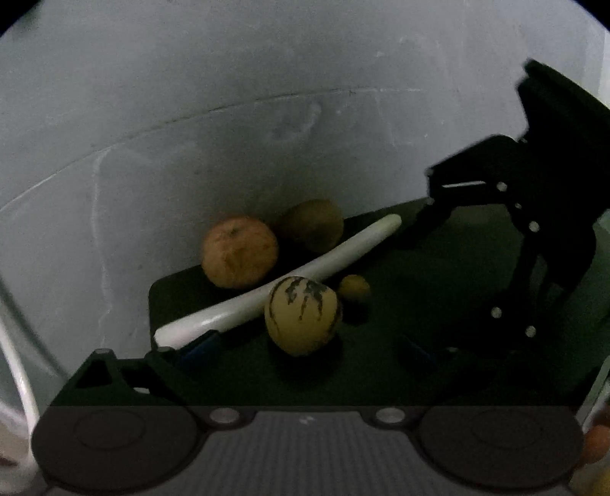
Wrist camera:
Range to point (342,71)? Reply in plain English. Point (342,71) is at a depth of 7.6 inches.
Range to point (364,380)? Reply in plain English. Point (364,380) is at a depth of 7.0 inches.
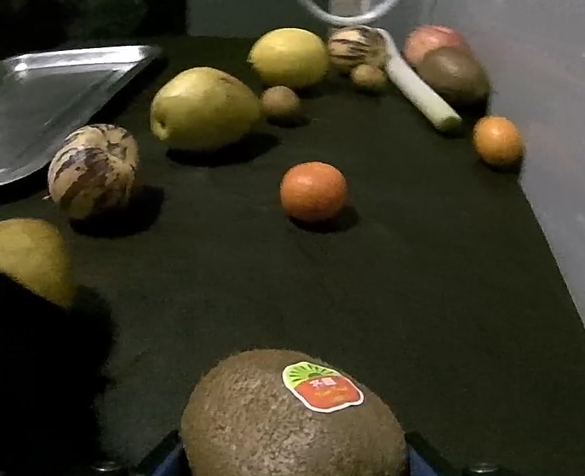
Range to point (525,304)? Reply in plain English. Point (525,304) is at a depth of 9.3 inches.
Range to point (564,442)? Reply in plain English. Point (564,442) is at a depth of 6.8 inches.
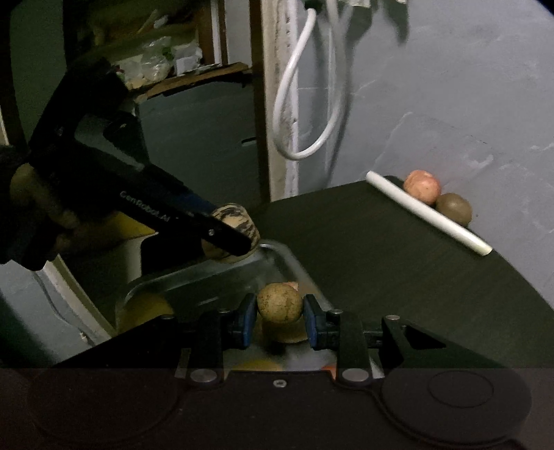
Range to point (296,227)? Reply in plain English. Point (296,227) is at a depth of 14.0 inches.
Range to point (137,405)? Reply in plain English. Point (137,405) is at a depth of 1.6 inches.
